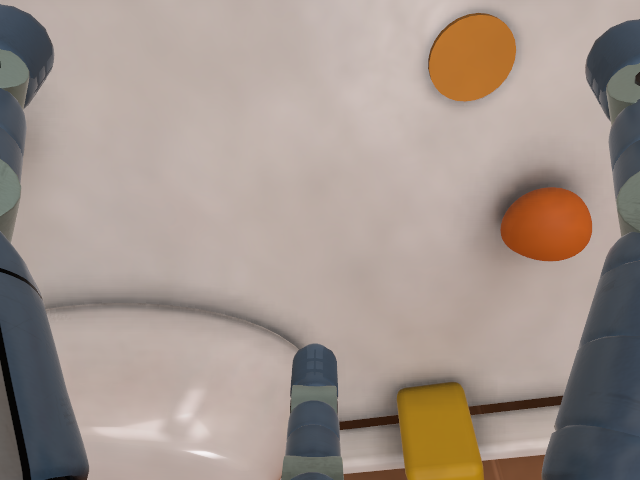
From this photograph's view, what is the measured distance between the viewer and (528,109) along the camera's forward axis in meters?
0.33

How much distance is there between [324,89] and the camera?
32.2 cm

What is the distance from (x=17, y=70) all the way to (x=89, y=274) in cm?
39.6

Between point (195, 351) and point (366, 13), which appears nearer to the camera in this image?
point (366, 13)

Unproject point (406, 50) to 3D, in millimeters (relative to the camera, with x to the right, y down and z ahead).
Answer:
(58, -126, 304)

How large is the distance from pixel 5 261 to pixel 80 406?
39.8cm

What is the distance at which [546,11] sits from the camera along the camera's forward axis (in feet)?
0.94

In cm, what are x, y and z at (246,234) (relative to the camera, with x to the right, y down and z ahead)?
(-6.6, -0.5, 40.8)

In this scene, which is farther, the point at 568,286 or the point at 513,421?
the point at 513,421

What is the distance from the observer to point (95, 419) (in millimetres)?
391

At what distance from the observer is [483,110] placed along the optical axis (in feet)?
1.08

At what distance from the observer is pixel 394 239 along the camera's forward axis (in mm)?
408

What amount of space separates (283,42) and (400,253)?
0.21 meters

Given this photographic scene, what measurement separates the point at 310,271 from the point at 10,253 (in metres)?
0.37

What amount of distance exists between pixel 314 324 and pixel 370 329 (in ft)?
0.20

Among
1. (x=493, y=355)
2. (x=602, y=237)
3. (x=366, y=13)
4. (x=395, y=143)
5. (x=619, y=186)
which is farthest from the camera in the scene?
(x=493, y=355)

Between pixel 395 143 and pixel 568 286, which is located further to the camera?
pixel 568 286

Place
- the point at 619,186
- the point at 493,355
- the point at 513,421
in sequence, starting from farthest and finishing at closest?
the point at 513,421, the point at 493,355, the point at 619,186

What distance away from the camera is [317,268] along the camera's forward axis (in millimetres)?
432

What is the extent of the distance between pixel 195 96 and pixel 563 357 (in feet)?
1.54

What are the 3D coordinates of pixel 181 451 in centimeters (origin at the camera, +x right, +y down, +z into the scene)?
(-12.0, 18.3, 39.6)

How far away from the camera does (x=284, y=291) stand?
1.487ft

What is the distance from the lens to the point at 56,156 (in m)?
0.36
